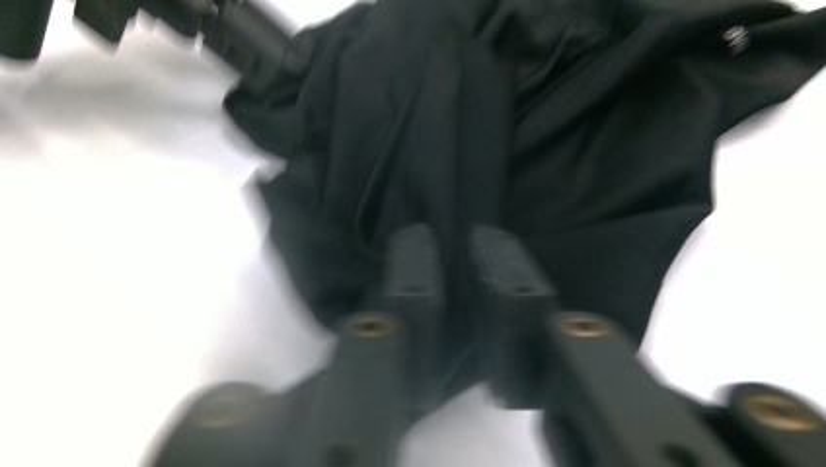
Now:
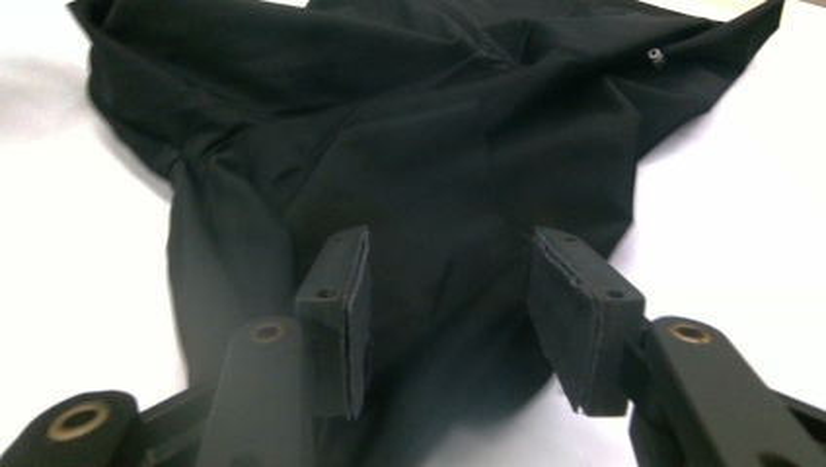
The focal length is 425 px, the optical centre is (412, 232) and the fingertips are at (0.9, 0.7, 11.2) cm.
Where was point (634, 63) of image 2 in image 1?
[711, 43]
